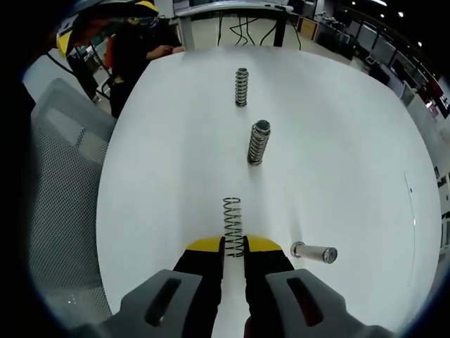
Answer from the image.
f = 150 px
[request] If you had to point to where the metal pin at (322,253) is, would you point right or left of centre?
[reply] Right
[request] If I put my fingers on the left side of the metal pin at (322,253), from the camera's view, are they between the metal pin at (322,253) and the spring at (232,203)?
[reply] Yes
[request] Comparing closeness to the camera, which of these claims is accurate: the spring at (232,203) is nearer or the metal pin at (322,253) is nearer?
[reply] The metal pin is nearer
